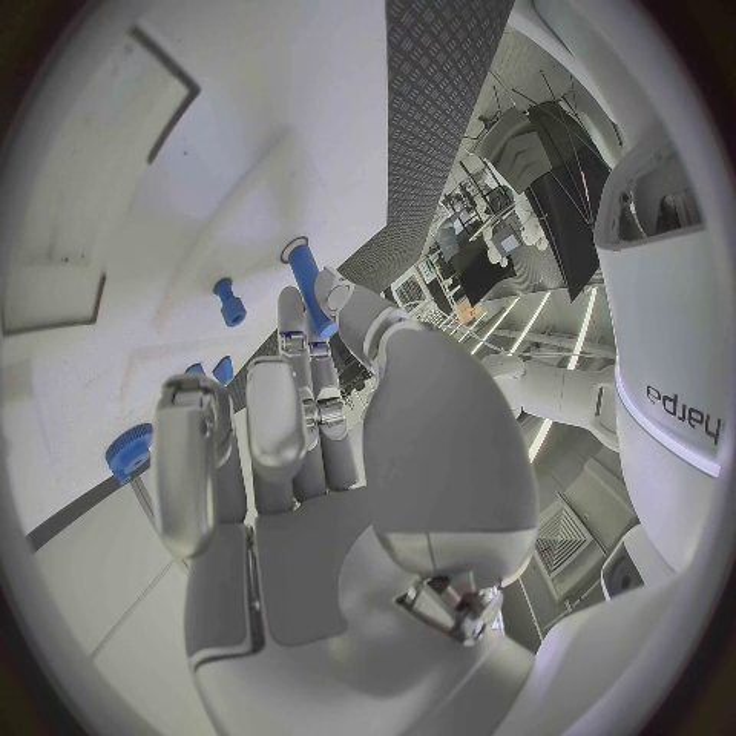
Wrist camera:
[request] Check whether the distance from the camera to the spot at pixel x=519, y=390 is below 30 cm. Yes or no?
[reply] no
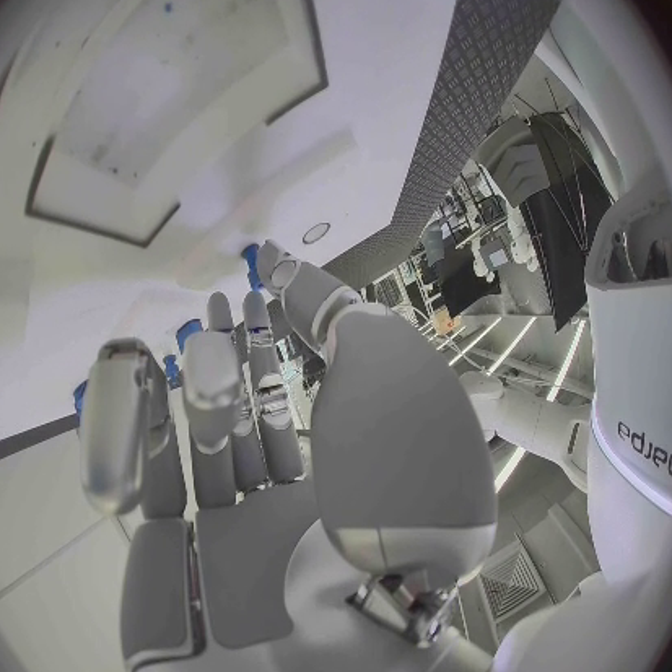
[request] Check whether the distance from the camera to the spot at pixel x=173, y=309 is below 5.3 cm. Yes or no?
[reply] no
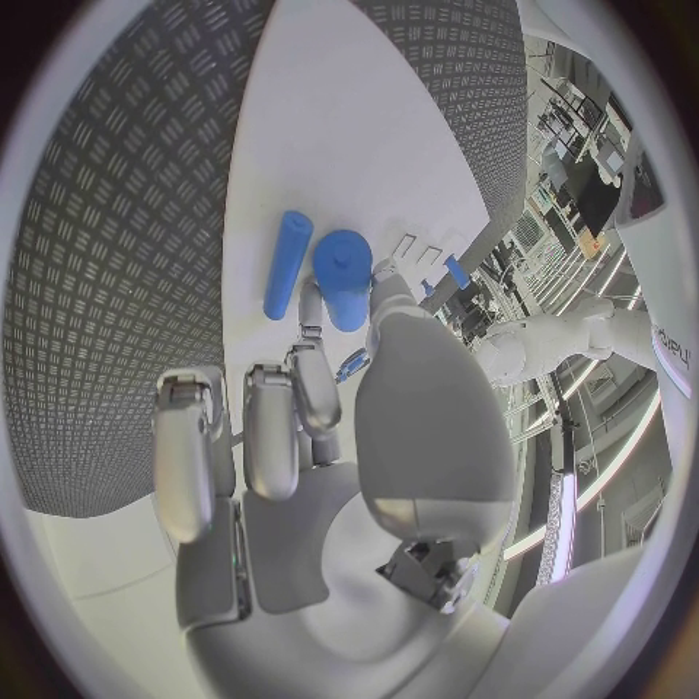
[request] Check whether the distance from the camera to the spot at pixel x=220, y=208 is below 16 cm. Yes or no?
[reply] yes
